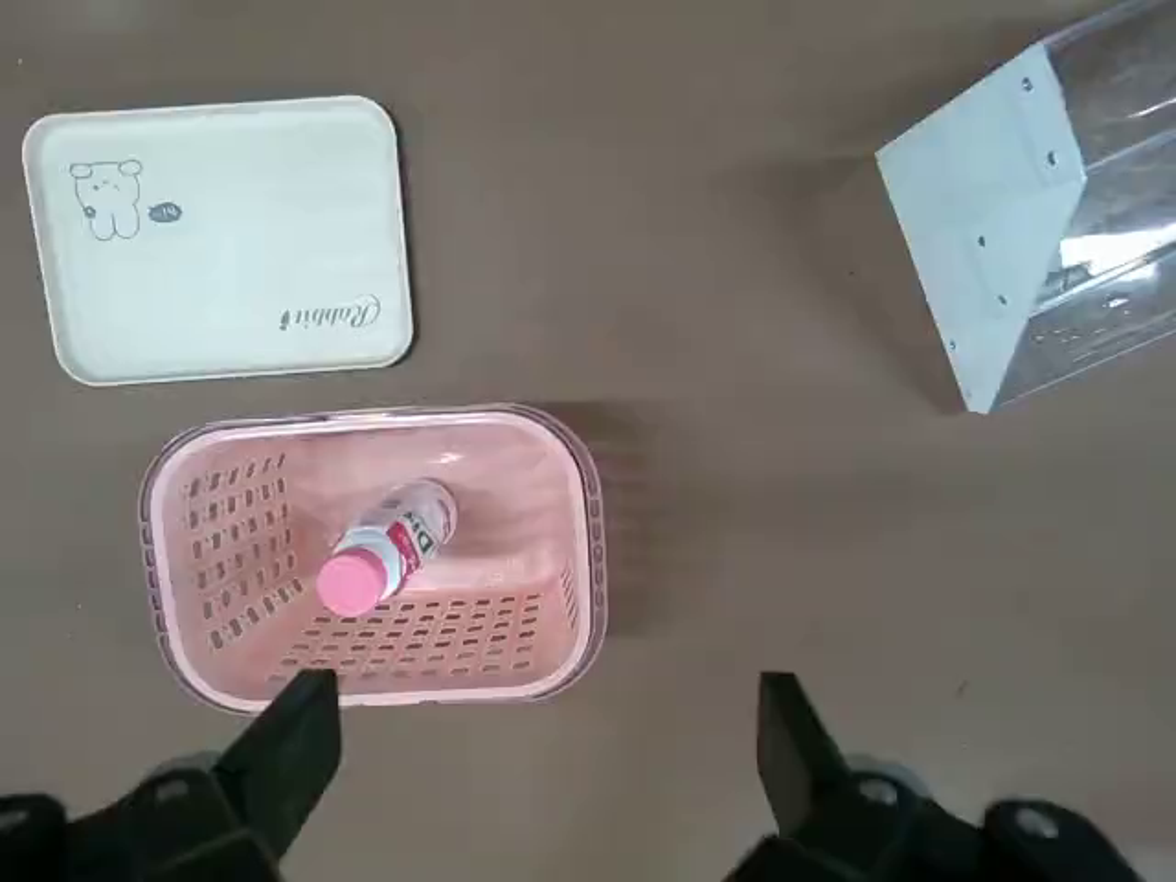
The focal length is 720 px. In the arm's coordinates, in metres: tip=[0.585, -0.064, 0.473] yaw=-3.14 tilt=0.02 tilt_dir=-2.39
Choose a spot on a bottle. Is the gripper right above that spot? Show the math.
Bottle: pixel (397, 533)
Going straight down, the gripper lands at: (579, 478)
Gap right in the picture ≈ -0.123 m
Gap up in the picture ≈ -0.042 m
Picture right, in the arm's axes = (cos(yaw), sin(yaw)) = (cos(-3.14), sin(-3.14)) = (-1.000, -0.002)
Picture up, in the arm's axes = (-sin(yaw), cos(yaw)) = (0.002, -1.000)
Move = gap right × picture right + gap up × picture up = -0.123 × (-1.000, -0.002) + (-0.042) × (0.002, -1.000) = (0.123, 0.042) m
New position = tip + move = (0.585, -0.064) + (0.123, 0.042) = (0.708, -0.022) m
Distance to move = √(0.123² + 0.042²) = 0.130 m
Lined up (within 0.02 m)? 0.130 ≥ 0.02, so no
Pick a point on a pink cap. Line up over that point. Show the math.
Pink cap: pixel (353, 577)
Going straight down, the gripper lands at: (579, 478)
Gap right in the picture ≈ -0.137 m
Gap up in the picture ≈ -0.058 m
Picture right, in the arm's axes = (cos(yaw), sin(yaw)) = (cos(-3.14), sin(-3.14)) = (-1.000, -0.002)
Picture up, in the arm's axes = (-sin(yaw), cos(yaw)) = (0.002, -1.000)
Move = gap right × picture right + gap up × picture up = -0.137 × (-1.000, -0.002) + (-0.058) × (0.002, -1.000) = (0.137, 0.058) m
New position = tip + move = (0.585, -0.064) + (0.137, 0.058) = (0.722, -0.006) m
Distance to move = √(0.137² + 0.058²) = 0.149 m
Lined up already (within 0.02 m)? 0.149 ≥ 0.02, so no
